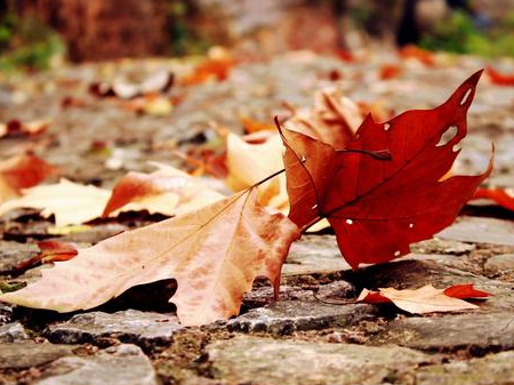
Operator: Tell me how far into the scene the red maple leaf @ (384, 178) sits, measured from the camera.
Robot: roughly 58.7 cm
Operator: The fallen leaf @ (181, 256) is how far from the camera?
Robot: roughly 57.2 cm
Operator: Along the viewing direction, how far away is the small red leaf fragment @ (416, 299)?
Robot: roughly 57.8 cm
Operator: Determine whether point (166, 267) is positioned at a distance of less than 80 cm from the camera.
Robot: yep
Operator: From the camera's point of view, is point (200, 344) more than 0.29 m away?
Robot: yep
